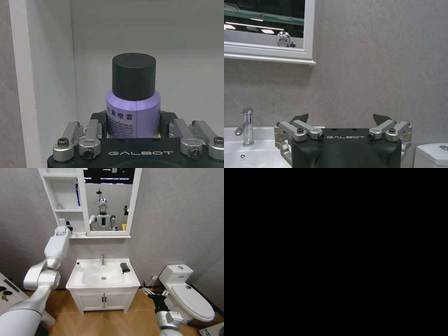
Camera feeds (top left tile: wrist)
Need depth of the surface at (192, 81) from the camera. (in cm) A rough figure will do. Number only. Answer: 24
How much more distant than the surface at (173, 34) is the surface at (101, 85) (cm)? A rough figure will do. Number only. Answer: 4
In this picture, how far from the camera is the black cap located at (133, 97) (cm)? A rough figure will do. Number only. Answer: 17
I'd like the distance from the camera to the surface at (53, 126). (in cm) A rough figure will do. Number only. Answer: 23
